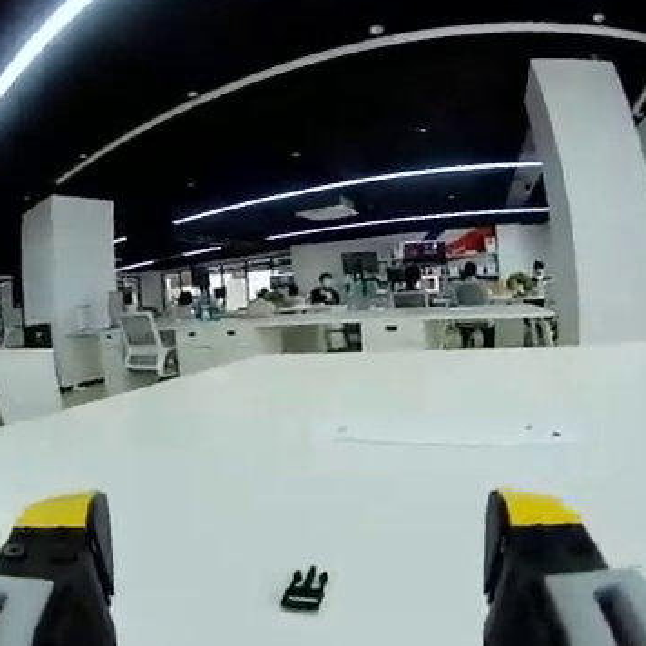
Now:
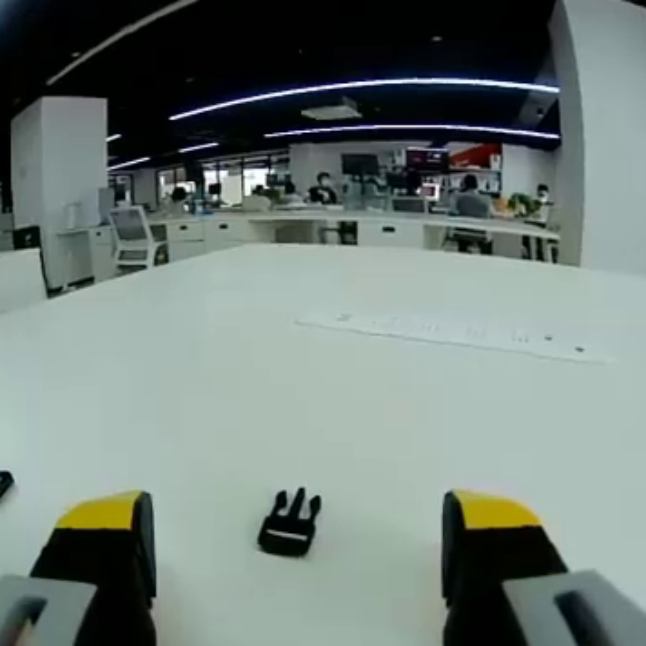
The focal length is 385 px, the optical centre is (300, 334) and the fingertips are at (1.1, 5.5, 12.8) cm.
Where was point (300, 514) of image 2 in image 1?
[312, 585]
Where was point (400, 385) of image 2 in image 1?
[394, 488]
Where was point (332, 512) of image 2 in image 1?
[337, 583]
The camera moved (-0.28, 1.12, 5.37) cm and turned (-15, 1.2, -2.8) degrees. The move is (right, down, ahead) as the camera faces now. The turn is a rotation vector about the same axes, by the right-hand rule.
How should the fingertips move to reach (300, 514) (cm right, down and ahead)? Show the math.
Same point in image 1: (312, 585)
Lens distortion: too large to triangulate
Estimated depth ~ 14.0 cm
Right of the camera ~ 0.0 cm
Down from the camera ~ 7.1 cm
Offset = (right, down, depth) - fingertips = (0.0, 7.1, 14.0) - (1.1, 5.5, 12.8) = (-1.1, 1.6, 1.2) cm
Would the fingertips close on that exact spot? maybe
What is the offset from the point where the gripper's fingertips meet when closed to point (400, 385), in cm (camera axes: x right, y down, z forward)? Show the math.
Same point in image 1: (394, 488)
Lens distortion: too large to triangulate
Estimated depth ~ 24.2 cm
Right of the camera ~ 6.5 cm
Down from the camera ~ 3.3 cm
Offset = (right, down, depth) - fingertips = (6.5, 3.3, 24.2) - (1.1, 5.5, 12.8) = (5.4, -2.2, 11.4) cm
Would the fingertips close on that exact spot? no
